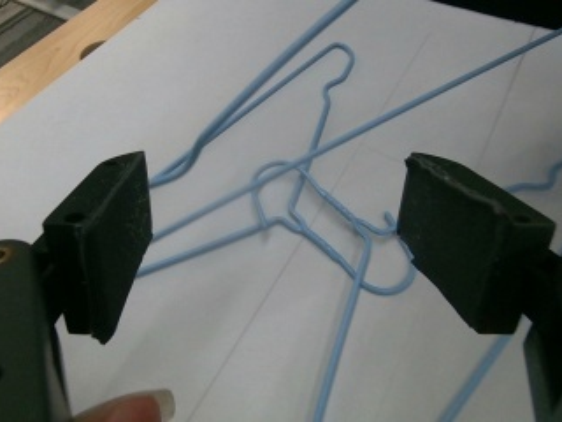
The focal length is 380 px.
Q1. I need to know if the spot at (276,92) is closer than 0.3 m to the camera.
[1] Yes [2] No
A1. 2

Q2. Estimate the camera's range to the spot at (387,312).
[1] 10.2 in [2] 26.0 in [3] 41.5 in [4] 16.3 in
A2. 1

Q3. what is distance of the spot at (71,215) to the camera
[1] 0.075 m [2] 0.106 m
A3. 1

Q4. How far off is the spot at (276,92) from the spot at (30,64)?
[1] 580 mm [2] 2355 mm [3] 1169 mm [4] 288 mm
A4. 4

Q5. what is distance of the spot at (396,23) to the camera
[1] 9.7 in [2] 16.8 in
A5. 2

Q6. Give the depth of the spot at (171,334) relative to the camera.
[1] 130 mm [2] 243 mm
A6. 2

